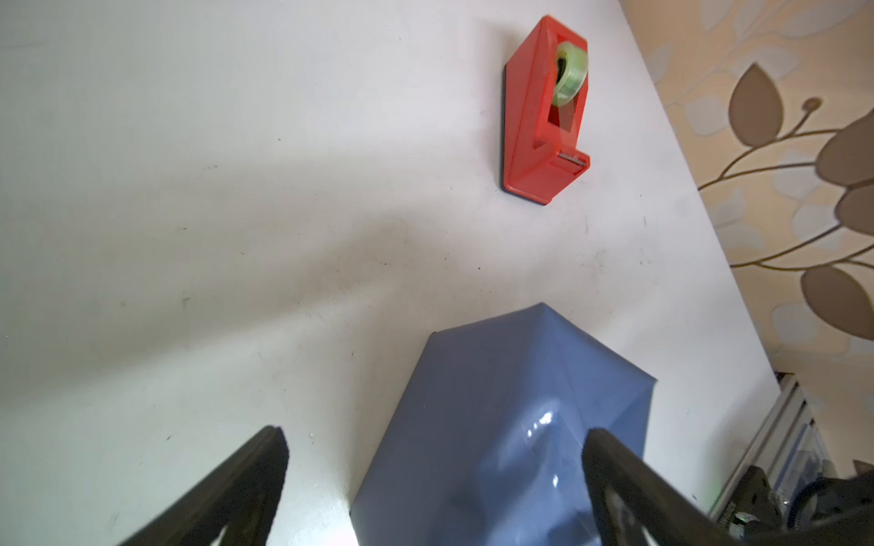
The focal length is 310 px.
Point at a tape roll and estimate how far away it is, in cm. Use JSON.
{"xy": [571, 59], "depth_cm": 27.7}
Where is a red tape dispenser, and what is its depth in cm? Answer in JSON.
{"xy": [544, 162], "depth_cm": 27.3}
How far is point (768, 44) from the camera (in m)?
0.434
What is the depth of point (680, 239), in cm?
44.0
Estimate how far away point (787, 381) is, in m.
0.498
